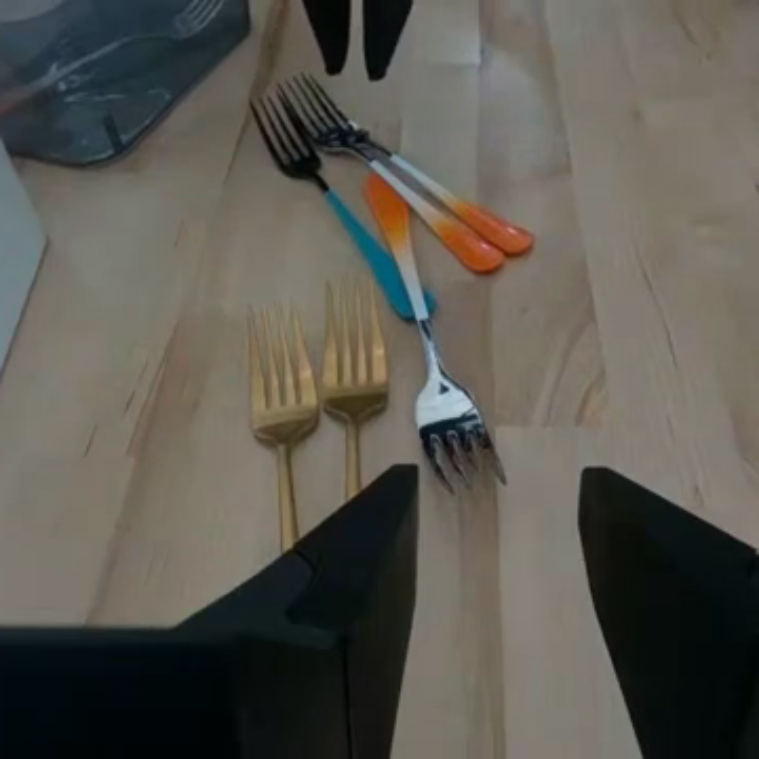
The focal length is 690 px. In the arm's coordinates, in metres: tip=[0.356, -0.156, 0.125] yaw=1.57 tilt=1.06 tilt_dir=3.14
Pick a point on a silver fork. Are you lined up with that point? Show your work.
Silver fork: at (441, 414)
Where the gripper would land if lowered straight down: (479, 721)
Offset right in the image ≈ -0.013 m
Offset up in the image ≈ 0.110 m
Image right, in the arm's axes = (cos(yaw), sin(yaw)) = (cos(1.57), sin(1.57)) = (0.001, 1.000)
Image up, in the arm's axes = (-sin(yaw), cos(yaw)) = (-1.000, 0.001)
Move = offset right × image right + offset up × image up = -0.013 × (0.001, 1.000) + 0.110 × (-1.000, 0.001) = (-0.110, -0.013) m
Target = tip + move = (0.356, -0.156) + (-0.110, -0.013) = (0.246, -0.169) m
Distance to move = √((-0.110)² + (-0.013)²) = 0.111 m
Lined up (within 0.02 m)? 0.111 ≥ 0.02, so no
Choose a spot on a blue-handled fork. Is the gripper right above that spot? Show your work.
Blue-handled fork: at (355, 228)
Where the gripper would land if lowered straight down: (479, 721)
Offset right in the image ≈ -0.056 m
Offset up in the image ≈ 0.218 m
Image right, in the arm's axes = (cos(yaw), sin(yaw)) = (cos(1.57), sin(1.57)) = (0.001, 1.000)
Image up, in the arm's axes = (-sin(yaw), cos(yaw)) = (-1.000, 0.001)
Move = offset right × image right + offset up × image up = -0.056 × (0.001, 1.000) + 0.218 × (-1.000, 0.001) = (-0.218, -0.056) m
Target = tip + move = (0.356, -0.156) + (-0.218, -0.056) = (0.138, -0.212) m
Distance to move = √((-0.218)² + (-0.056)²) = 0.225 m
Lined up (within 0.02 m)? 0.225 ≥ 0.02, so no
